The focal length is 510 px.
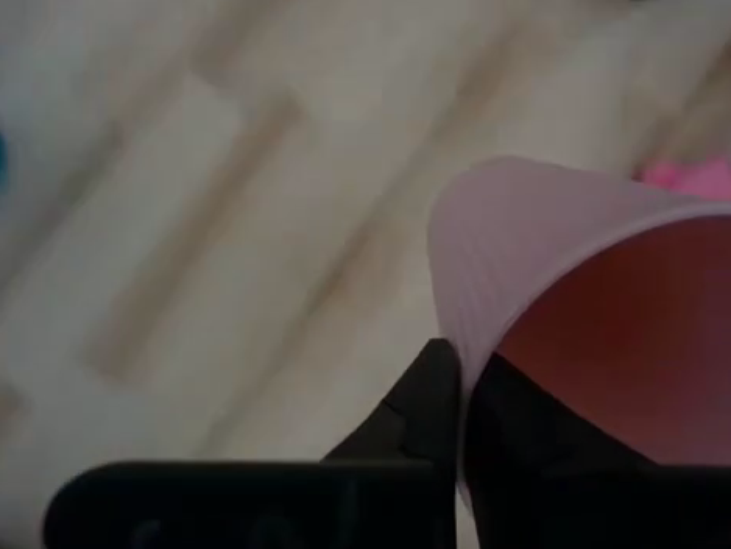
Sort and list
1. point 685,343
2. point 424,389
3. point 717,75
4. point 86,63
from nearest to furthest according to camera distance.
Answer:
1. point 424,389
2. point 685,343
3. point 86,63
4. point 717,75

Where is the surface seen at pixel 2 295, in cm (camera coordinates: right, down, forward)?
(-20.1, 1.2, 29.7)

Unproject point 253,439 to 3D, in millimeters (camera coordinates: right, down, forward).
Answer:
(-70, 103, 321)

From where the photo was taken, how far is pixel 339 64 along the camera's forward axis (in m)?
0.314

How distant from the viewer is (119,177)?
301 millimetres

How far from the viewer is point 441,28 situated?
32.1cm

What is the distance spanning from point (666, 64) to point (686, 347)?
0.308 m

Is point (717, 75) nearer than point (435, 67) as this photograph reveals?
No

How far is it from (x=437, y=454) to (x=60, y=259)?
0.990ft

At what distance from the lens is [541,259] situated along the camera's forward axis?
0.285 feet

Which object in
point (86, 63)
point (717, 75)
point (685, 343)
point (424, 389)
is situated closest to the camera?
point (424, 389)

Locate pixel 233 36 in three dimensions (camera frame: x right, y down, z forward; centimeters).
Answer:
(-7.7, -14.0, 30.5)

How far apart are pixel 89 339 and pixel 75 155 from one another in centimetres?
10.5

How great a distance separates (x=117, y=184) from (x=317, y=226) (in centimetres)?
11.5

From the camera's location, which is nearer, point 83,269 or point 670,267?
point 670,267

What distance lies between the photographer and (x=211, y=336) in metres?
0.313

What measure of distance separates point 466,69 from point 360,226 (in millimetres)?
124

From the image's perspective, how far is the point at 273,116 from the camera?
31.1cm

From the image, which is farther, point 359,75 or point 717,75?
point 717,75

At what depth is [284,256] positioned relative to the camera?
0.317 meters

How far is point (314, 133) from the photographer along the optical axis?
314mm

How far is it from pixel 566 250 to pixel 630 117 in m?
0.322

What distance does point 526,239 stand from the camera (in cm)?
10.2
